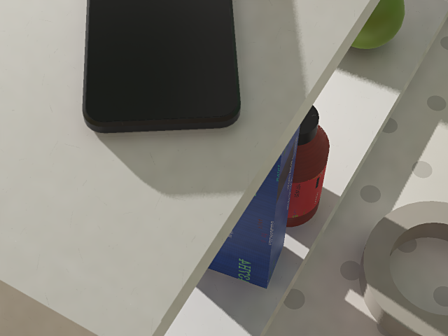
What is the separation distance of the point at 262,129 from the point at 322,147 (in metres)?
0.20

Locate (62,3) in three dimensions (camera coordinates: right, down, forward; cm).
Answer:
(-8.4, -8.5, 44.1)

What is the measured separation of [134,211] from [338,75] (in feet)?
1.31

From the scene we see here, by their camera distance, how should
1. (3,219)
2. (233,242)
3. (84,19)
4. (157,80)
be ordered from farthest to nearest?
(233,242)
(84,19)
(157,80)
(3,219)

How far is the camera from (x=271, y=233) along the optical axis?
1.810 ft

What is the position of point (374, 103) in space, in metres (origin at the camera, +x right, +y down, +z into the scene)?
(0.127, -0.054, 0.717)

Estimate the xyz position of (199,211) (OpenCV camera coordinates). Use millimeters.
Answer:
(-11, 19, 374)

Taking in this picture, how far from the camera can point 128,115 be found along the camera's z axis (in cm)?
39.2

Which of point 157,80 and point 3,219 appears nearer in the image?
point 3,219

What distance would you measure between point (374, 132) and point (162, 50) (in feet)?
1.07

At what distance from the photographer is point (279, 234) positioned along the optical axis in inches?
23.29

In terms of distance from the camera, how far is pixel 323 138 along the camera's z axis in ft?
1.95

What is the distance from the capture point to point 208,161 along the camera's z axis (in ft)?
1.27

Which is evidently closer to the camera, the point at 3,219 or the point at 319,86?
the point at 3,219

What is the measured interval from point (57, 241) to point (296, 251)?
30.5 centimetres

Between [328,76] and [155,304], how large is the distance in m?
0.16

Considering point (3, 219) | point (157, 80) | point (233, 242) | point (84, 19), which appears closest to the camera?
point (3, 219)

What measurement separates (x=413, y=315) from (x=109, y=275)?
1.036 feet

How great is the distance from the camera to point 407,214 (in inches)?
25.64

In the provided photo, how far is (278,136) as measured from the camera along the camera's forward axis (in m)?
0.40

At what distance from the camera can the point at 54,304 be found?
34.9cm

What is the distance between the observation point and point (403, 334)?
611 millimetres
